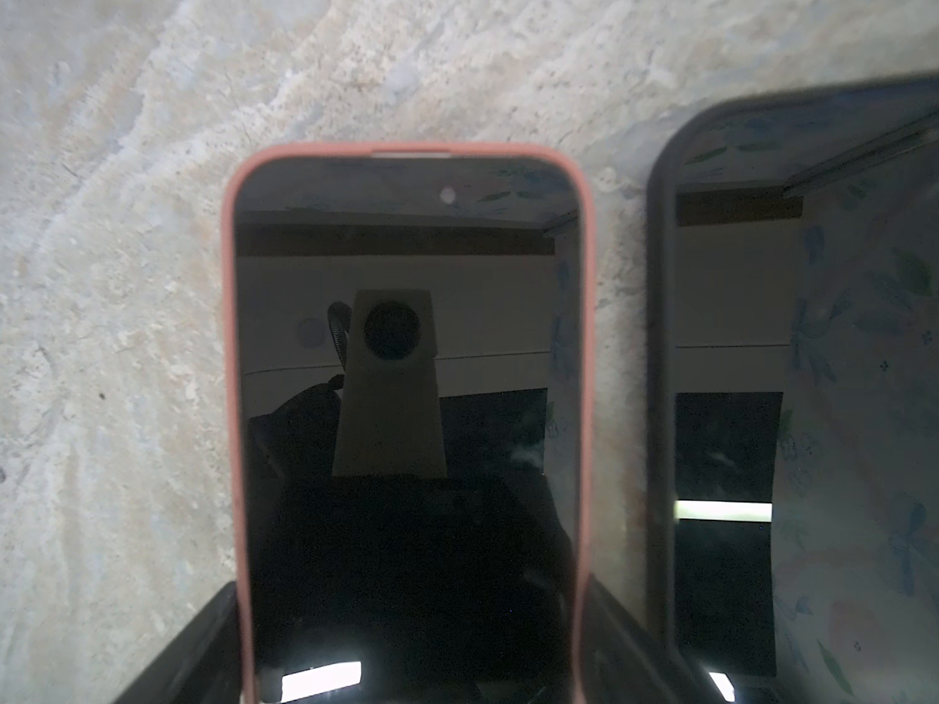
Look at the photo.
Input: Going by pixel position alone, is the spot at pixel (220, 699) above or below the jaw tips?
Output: below
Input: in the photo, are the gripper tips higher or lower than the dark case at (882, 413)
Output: lower
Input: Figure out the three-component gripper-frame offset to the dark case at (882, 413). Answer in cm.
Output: right by 9 cm / up by 4 cm / forward by 0 cm
